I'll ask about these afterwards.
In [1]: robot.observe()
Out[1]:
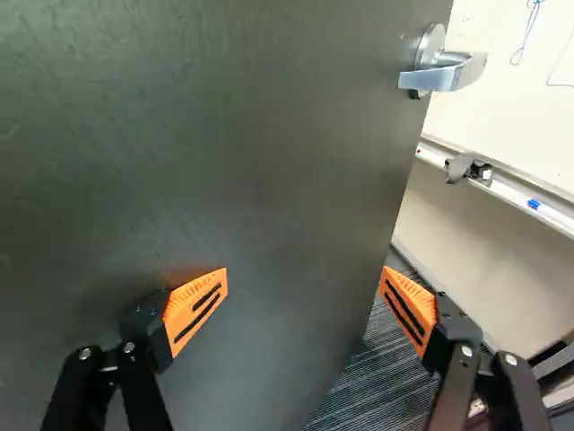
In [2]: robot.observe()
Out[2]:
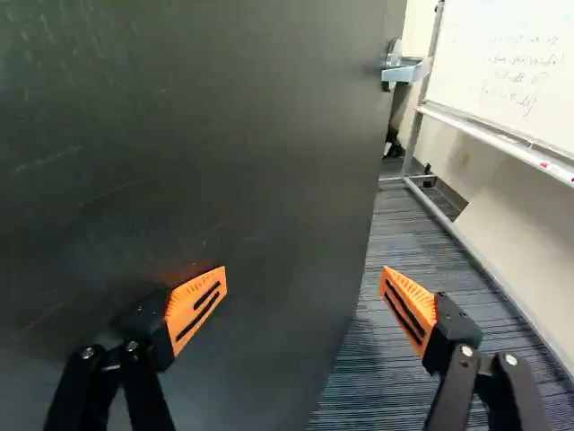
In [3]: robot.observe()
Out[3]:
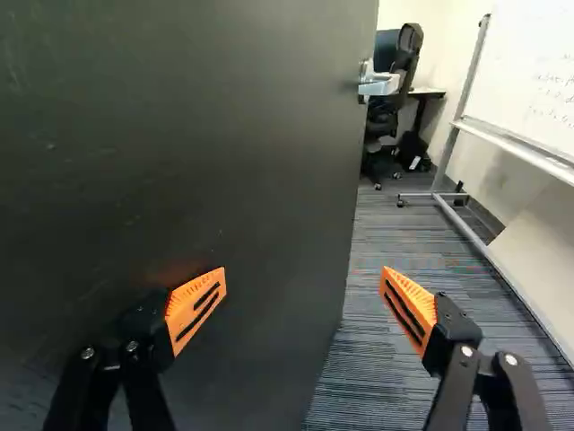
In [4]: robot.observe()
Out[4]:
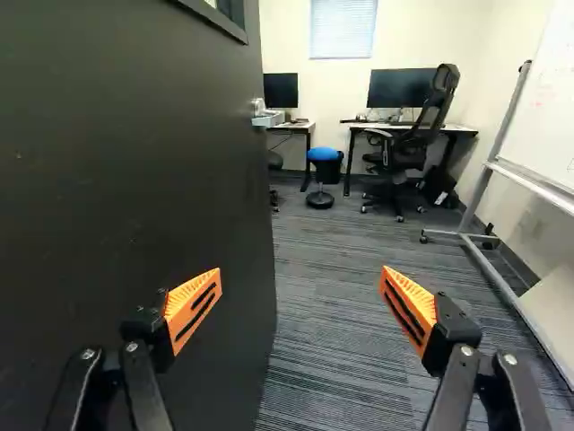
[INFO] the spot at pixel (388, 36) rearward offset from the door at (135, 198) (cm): 200.8
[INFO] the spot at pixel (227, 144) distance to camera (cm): 41.5
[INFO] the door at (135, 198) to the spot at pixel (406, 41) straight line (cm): 307.9
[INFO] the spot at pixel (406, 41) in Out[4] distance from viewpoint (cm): 221.5
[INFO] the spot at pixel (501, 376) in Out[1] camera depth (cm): 9.1
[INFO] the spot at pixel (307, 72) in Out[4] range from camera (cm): 253.6
